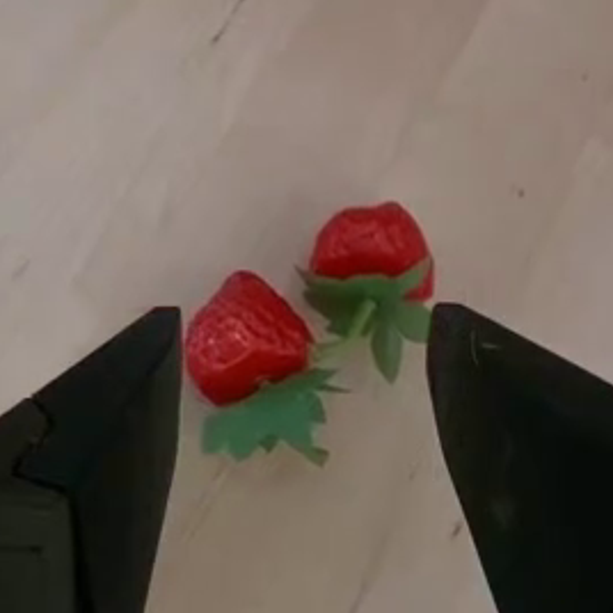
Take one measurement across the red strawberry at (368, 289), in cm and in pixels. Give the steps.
True size: about 3.4 cm
Edges: (336, 332), (418, 225)
Size in pixels = sqrt((418 - 336)^2 + (332 - 225)^2) = 135 px
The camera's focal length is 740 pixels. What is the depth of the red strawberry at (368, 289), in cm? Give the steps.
Distance = focal length * true size / size in pixels = 740 * 3.4 / 135 = 18.6 cm
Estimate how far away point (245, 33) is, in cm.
22.4
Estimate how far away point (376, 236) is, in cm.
18.1
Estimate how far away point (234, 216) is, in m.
0.21
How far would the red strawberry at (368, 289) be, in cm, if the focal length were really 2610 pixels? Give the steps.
Distance = focal length * true size / size in pixels = 2610 * 3.4 / 135 = 65.7 cm
